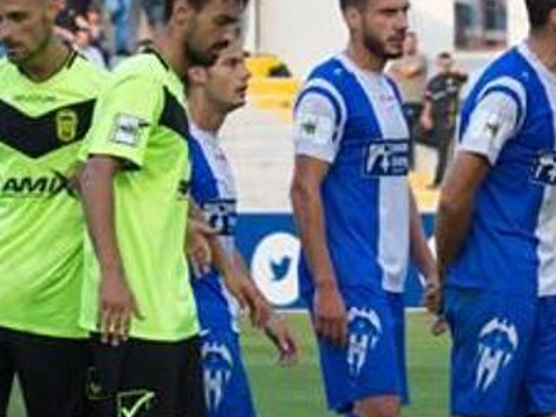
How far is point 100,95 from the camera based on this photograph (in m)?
11.0

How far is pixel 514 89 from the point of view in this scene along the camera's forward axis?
12.2m

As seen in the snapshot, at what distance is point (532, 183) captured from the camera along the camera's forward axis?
40.5ft

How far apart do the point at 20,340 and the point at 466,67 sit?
5070cm

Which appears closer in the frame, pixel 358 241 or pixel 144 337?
pixel 144 337

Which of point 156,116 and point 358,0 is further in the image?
point 358,0

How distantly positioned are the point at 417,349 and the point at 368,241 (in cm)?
1985

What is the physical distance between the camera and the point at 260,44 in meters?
62.2

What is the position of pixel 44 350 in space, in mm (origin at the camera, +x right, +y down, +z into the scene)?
(-784, 479, 11297)

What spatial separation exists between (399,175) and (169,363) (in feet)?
7.87

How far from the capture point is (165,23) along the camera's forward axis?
11.0m

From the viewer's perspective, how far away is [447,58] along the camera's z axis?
167ft

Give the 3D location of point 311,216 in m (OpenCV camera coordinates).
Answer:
(0.12, 0.03, 12.49)

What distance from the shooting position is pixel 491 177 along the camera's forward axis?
12328mm

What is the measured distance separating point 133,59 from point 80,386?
4.03ft

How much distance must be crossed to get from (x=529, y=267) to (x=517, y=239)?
11 centimetres

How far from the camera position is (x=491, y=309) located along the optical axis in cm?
1225

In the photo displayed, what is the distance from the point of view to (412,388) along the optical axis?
26.1 m

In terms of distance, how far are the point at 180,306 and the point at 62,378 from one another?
28.7 inches

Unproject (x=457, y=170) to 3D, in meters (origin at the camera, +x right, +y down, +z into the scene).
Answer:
(0.65, -0.14, 12.18)
